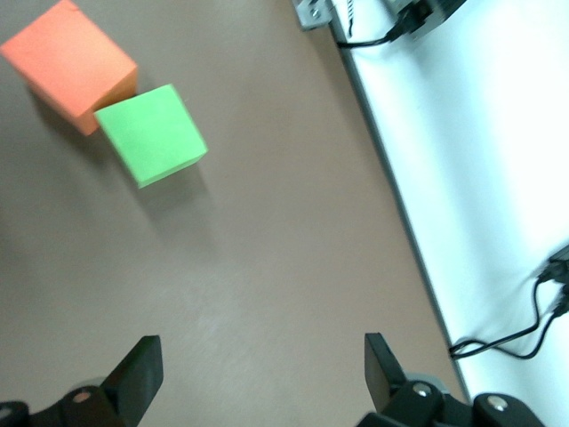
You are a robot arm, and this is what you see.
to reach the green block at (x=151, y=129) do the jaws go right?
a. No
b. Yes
a. No
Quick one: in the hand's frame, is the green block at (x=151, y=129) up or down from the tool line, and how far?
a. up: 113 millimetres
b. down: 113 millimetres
a. up: 113 millimetres
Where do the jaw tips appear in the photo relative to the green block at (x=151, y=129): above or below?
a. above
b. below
b. below
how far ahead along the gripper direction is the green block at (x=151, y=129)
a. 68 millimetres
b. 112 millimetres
b. 112 millimetres
